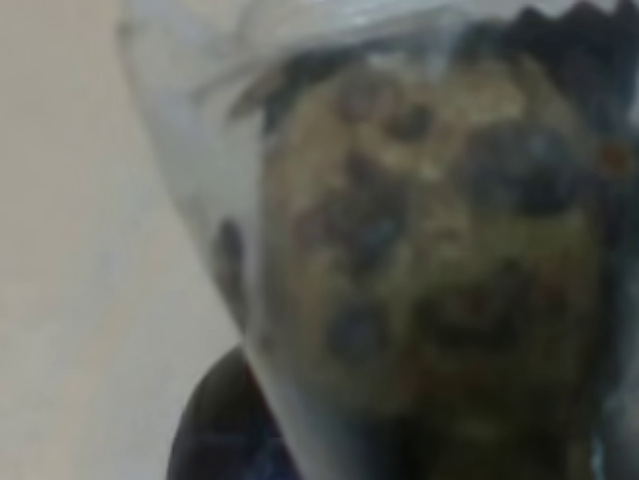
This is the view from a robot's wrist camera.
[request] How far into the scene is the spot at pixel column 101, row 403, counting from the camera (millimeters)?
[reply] It's 236 mm away.
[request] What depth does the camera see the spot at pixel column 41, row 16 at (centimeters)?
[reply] 21.7 cm from the camera.
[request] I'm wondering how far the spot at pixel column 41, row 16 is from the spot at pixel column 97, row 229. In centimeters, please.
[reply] 4.0 cm
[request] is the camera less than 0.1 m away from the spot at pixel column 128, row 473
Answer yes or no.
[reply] no
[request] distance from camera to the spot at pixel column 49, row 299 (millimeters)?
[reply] About 232 mm from the camera.
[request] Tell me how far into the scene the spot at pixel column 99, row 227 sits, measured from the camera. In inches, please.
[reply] 8.9 in.
